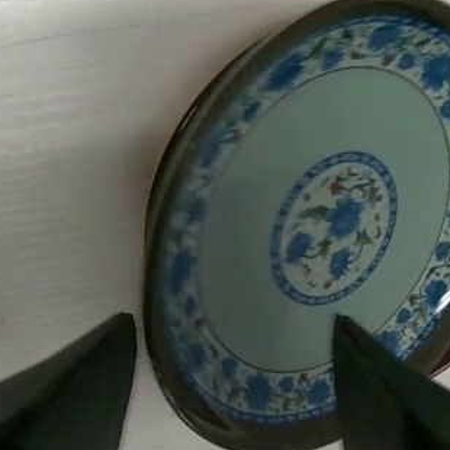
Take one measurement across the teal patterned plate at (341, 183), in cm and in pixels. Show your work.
Real size: about 15.2 cm
Edge pixels: (214, 418), (447, 6)
Size in pixels = sqrt((447 - 214)^2 + (418 - 6)^2) = 473 px
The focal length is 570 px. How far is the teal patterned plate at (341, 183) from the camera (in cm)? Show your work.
Distance = focal length * real size / size in pixels = 570 * 15.2 / 473 = 18.3 cm
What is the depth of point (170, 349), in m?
0.186
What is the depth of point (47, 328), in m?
0.201
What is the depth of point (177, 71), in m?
0.176
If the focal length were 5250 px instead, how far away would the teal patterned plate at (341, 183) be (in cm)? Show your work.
Distance = focal length * real size / size in pixels = 5250 * 15.2 / 473 = 168.7 cm
